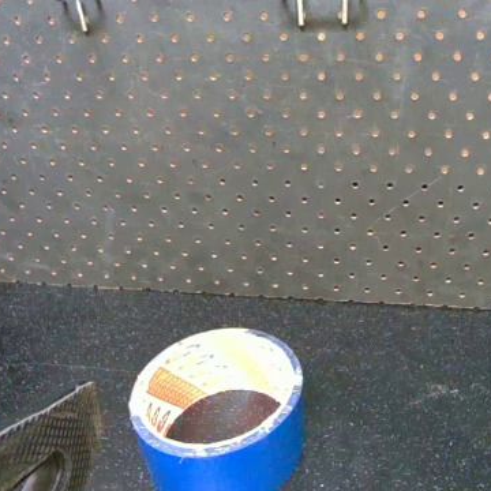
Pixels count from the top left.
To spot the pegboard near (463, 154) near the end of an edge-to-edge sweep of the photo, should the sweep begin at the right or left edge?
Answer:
left
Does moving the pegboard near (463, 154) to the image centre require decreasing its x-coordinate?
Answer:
yes
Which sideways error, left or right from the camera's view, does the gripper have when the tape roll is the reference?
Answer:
right
